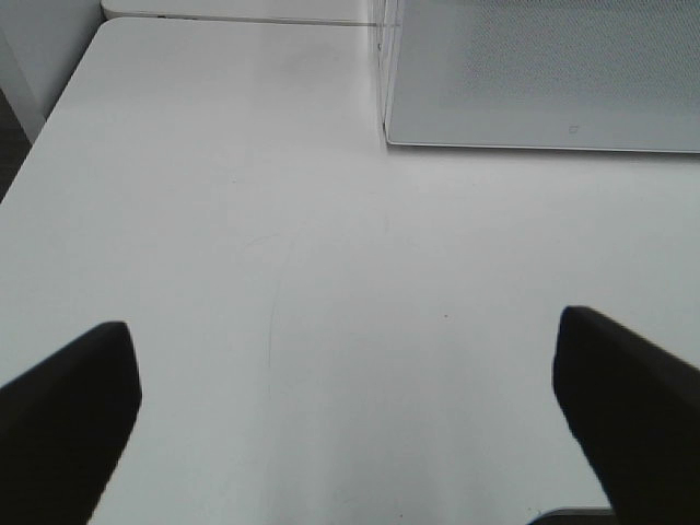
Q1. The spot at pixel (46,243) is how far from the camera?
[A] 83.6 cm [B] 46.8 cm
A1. B

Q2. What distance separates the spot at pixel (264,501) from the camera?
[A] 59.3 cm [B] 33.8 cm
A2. B

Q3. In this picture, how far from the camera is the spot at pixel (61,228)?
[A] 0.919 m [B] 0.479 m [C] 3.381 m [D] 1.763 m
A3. B

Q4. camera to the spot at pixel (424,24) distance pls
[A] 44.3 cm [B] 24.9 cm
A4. A

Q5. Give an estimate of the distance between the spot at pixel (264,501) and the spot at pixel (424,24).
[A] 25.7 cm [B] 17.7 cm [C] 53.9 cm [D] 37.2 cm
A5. D

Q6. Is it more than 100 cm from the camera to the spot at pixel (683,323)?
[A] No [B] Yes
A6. A

